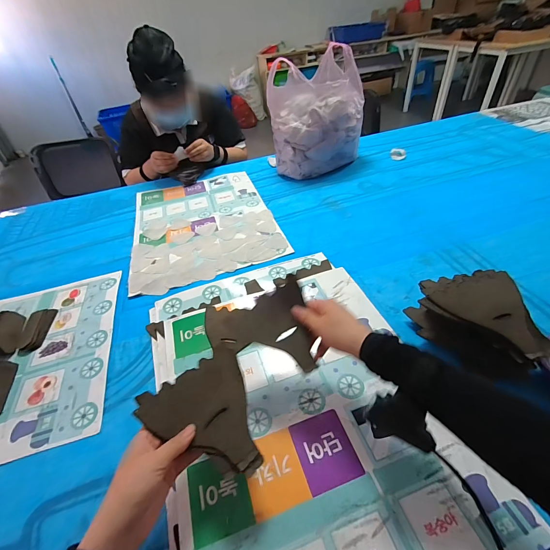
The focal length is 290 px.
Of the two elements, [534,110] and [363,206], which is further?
[534,110]

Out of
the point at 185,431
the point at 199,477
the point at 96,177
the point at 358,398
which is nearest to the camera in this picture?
the point at 185,431

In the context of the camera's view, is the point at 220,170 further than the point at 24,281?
Yes

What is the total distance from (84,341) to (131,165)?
0.811 metres

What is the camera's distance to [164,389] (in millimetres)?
363

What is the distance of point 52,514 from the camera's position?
365 millimetres

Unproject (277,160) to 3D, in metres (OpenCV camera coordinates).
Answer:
(0.009, -0.385, 0.983)

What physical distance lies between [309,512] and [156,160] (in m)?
1.033

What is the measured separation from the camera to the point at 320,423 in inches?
16.24

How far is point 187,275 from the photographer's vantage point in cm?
67.9

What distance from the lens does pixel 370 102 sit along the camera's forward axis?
1661mm

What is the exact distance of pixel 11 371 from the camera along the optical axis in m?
0.521

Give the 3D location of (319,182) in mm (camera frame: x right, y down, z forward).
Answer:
(142, -298, 942)

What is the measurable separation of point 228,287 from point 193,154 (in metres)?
0.606

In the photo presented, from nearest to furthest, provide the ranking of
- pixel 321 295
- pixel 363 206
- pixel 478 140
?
pixel 321 295
pixel 363 206
pixel 478 140

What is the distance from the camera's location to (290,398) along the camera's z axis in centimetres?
44.2

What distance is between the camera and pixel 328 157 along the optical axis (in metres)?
0.925

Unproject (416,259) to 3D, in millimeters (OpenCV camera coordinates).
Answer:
(307, -34, 639)

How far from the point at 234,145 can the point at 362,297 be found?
35.83 inches

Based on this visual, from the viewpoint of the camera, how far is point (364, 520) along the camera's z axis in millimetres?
334

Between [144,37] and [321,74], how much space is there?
54.6 centimetres

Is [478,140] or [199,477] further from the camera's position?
[478,140]

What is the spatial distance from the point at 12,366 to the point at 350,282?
2.113 ft
